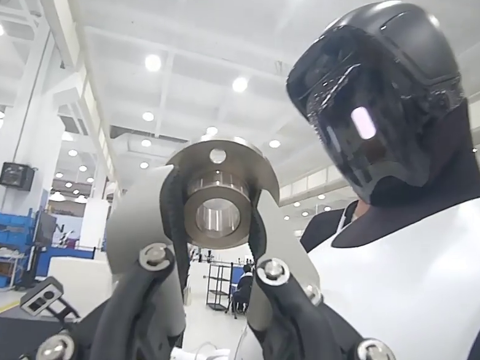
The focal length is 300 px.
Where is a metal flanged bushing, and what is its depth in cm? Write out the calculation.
Position in the image: (222, 173)
Edge pixels: (213, 136), (241, 243)
Size in the image = √((241 − 213)² + (243 − 136)²) = 111 px
Actual size ≈ 5.0 cm
Depth = focal length × actual size / size in the image = 300 × 5.0 / 111 = 13.5 cm
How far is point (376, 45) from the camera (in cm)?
29.6
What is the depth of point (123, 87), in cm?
626.9
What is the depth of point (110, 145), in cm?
803.1
